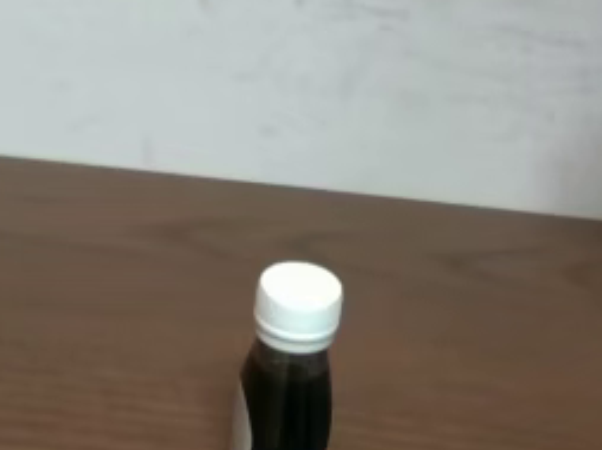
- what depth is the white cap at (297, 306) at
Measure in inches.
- 10.2 inches or so.
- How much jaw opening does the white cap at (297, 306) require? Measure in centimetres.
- Something like 2.8 centimetres.
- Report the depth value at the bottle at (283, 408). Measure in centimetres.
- 27.6 centimetres.
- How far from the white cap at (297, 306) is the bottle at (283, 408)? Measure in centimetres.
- It's about 4.0 centimetres.
